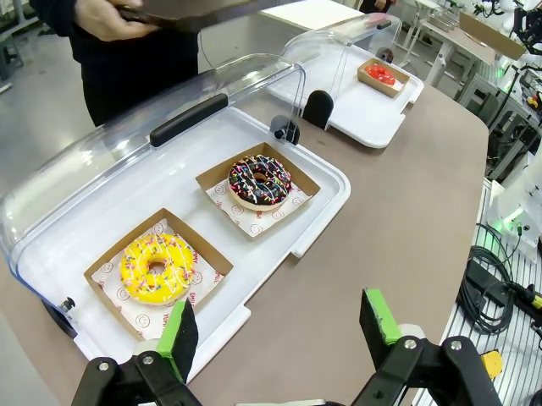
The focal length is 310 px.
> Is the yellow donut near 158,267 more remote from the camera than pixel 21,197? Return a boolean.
true
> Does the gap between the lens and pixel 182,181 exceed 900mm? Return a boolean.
false
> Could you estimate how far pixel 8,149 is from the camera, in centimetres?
156.3cm
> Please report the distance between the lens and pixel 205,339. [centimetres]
33.3cm
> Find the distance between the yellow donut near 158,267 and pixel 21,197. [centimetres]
19.0cm
